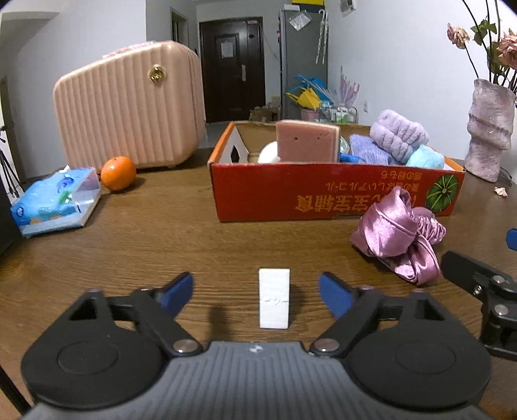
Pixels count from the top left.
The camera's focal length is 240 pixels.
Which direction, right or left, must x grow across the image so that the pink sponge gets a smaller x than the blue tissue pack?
left
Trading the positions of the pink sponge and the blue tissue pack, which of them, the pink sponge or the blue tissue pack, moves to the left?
the pink sponge
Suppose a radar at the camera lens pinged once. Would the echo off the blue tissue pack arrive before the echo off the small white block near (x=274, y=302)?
no
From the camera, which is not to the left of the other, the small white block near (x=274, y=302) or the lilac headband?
the lilac headband
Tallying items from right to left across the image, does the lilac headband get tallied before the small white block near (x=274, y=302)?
yes
